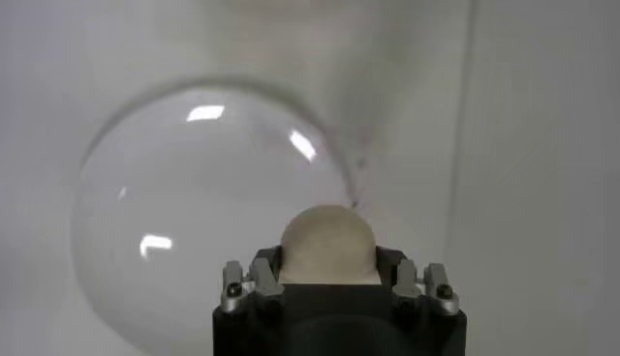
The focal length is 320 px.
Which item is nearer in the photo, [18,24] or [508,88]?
[18,24]

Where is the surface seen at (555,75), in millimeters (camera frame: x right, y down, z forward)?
(393, -168, 510)

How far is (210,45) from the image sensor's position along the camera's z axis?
381 mm

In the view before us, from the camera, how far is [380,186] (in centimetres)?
44.5

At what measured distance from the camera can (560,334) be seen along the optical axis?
0.531 metres

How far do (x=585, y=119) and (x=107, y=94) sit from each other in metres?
0.712

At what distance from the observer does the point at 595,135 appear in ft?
1.752

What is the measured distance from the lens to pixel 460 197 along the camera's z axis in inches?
18.69

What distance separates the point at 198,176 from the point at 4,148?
0.197 meters

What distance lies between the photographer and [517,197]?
502mm

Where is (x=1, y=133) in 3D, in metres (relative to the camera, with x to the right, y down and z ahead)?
(-0.330, -0.048, 0.334)

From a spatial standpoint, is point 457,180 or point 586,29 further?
point 586,29

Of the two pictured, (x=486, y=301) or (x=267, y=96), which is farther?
(x=486, y=301)

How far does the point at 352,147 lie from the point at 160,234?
0.264 metres

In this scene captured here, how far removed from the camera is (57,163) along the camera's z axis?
347mm

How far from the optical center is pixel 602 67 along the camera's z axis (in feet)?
1.739

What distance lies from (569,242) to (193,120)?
2.031 ft

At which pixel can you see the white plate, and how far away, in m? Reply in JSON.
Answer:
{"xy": [208, 242], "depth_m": 0.388}
